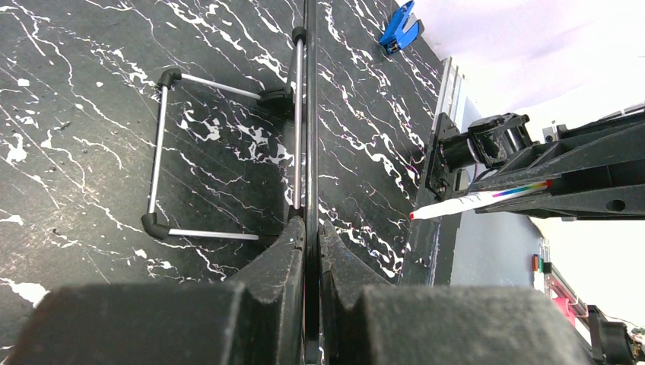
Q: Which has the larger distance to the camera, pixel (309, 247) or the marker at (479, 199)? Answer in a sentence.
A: From the camera's viewpoint, the farther of pixel (309, 247) and the marker at (479, 199) is the marker at (479, 199).
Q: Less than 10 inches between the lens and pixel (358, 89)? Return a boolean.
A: false
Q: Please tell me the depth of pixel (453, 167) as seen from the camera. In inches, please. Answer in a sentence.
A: From where the picture was taken, pixel (453, 167) is about 24.0 inches away.
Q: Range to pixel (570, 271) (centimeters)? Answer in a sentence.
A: Pixel (570, 271) has a depth from the camera of 93.9 centimeters.
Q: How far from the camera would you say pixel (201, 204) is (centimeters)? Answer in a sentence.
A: The camera is separated from pixel (201, 204) by 30.5 centimeters.
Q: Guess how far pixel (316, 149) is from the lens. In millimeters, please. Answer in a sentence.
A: The depth of pixel (316, 149) is 147 millimeters.
